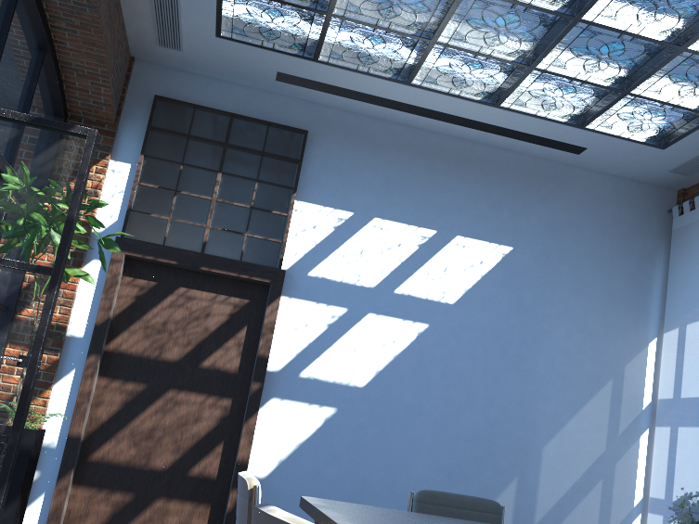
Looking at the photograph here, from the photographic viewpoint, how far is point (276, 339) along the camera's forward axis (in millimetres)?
6954

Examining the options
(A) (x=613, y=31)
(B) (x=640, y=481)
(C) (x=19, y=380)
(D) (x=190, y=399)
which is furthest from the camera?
(B) (x=640, y=481)

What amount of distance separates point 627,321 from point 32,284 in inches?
211

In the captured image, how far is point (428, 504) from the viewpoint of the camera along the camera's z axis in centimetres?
444

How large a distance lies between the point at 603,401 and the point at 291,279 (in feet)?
9.95

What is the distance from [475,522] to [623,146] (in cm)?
418

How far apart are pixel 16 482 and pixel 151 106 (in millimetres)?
3435

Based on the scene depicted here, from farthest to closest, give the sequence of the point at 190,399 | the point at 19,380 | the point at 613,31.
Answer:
the point at 190,399, the point at 613,31, the point at 19,380

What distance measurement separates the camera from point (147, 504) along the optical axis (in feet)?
21.6

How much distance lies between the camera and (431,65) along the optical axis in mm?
6329

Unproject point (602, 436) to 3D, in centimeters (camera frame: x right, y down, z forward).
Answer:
(228, 157, 728)

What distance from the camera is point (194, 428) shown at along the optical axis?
6.77 meters

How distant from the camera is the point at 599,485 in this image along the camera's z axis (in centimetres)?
719

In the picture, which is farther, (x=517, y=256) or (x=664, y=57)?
(x=517, y=256)

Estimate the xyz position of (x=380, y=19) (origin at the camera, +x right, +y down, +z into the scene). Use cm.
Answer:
(22, -171, 581)

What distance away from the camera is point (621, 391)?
24.3 feet

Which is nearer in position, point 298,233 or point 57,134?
point 57,134

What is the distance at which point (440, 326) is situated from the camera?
23.7 feet

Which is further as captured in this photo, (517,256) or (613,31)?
(517,256)

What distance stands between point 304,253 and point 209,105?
154 cm

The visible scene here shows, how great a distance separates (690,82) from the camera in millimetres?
5831

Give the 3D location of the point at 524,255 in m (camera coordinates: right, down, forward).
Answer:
(1.61, -0.06, 7.48)

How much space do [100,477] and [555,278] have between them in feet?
13.9
